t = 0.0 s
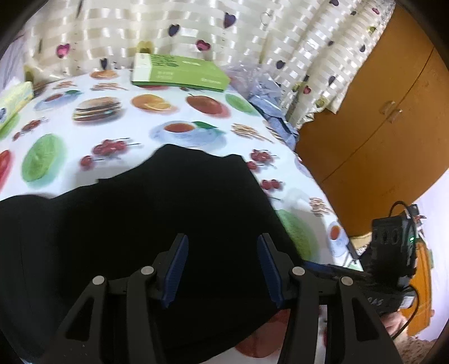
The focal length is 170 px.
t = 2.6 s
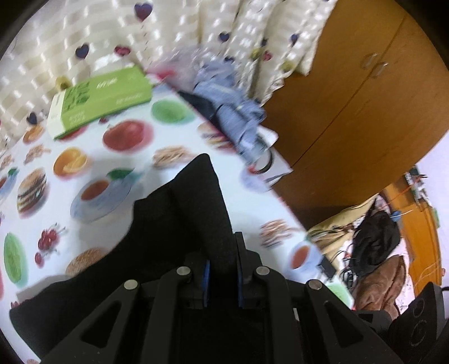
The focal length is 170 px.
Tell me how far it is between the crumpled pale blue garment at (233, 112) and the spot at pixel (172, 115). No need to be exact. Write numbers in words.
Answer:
Eighteen centimetres.
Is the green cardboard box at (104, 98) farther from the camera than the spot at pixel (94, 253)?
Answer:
Yes.
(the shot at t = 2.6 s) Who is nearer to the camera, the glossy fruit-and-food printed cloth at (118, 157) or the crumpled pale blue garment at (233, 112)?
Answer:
The glossy fruit-and-food printed cloth.
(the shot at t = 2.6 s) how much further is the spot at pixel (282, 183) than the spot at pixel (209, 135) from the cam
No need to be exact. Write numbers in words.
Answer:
Seventy centimetres.
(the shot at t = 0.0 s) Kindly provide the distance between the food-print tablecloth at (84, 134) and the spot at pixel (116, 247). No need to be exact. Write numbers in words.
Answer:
Eighteen centimetres.
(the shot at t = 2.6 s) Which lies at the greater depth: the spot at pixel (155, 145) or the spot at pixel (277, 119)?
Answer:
The spot at pixel (277, 119).
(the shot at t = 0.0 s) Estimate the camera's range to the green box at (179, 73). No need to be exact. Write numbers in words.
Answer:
Thirty-one centimetres.
